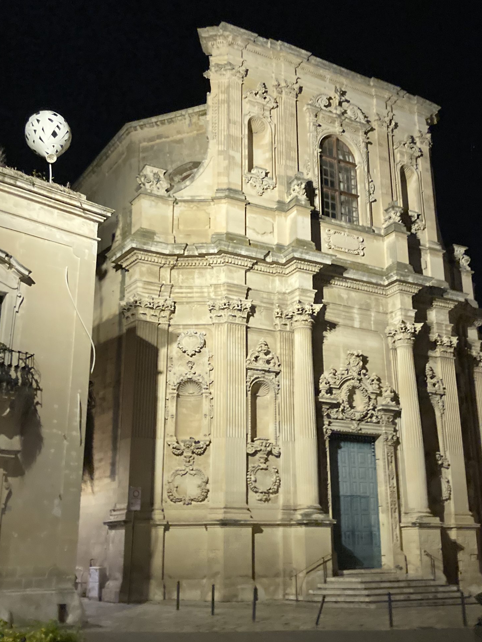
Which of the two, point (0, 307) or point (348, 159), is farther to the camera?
point (348, 159)

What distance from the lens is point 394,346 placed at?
843 inches

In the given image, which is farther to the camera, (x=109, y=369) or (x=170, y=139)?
(x=170, y=139)

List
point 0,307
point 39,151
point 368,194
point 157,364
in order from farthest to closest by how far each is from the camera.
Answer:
1. point 368,194
2. point 157,364
3. point 39,151
4. point 0,307

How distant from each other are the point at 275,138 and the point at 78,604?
50.7ft

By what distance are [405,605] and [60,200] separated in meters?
12.2

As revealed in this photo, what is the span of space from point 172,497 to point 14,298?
742cm

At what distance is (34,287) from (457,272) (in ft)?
56.6

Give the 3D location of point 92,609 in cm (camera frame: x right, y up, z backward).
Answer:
(-334, -649, -1527)

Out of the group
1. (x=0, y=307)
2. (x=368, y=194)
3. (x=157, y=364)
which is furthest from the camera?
(x=368, y=194)

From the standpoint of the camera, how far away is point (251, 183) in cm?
2113

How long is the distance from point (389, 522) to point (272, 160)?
38.6 feet

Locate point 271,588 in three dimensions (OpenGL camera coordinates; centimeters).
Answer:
(79, -683, -1716)

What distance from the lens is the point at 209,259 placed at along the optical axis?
19.6 metres

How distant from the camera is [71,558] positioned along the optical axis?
479 inches

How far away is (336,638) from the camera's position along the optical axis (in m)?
10.7

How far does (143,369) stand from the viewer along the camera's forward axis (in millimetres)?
18459

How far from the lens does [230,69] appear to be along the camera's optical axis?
71.0ft

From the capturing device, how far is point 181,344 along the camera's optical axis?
19.1 meters

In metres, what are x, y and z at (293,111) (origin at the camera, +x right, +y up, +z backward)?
(1.74, 6.90, -22.39)

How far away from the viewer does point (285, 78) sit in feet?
74.1

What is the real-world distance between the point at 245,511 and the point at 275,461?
1.74 meters

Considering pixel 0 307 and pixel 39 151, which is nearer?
pixel 0 307
